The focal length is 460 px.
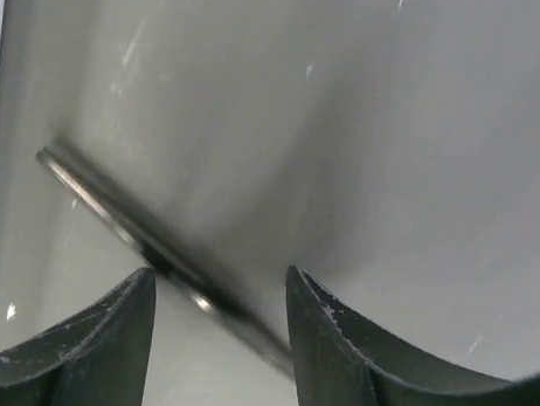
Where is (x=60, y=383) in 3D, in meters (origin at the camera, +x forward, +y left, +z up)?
(0.061, 0.030, -0.025)

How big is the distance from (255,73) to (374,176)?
46 millimetres

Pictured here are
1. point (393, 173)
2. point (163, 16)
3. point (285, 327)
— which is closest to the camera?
point (163, 16)

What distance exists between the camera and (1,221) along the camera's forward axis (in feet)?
0.456

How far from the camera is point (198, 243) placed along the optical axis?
0.476 ft

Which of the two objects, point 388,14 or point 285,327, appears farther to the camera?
point 285,327

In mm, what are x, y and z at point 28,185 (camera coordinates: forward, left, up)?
(135, 74, 5)

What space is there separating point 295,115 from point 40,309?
110 millimetres

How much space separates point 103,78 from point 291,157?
57mm

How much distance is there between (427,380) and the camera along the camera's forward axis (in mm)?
66

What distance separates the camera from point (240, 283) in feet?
0.498

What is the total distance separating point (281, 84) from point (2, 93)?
7.8 centimetres

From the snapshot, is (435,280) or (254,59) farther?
(435,280)

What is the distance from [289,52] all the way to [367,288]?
8.0 centimetres

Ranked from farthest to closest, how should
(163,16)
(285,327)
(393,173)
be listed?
(285,327) → (393,173) → (163,16)

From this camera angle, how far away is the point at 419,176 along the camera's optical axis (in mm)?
139

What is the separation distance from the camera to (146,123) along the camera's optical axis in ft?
0.422

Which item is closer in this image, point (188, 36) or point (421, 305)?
point (188, 36)

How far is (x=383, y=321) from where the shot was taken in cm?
16.0

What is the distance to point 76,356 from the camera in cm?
7.5

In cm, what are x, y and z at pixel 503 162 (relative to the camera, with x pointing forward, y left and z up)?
(13.8, -6.7, 1.2)

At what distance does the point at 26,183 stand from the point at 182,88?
0.057 m

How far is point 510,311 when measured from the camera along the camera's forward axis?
0.160 m
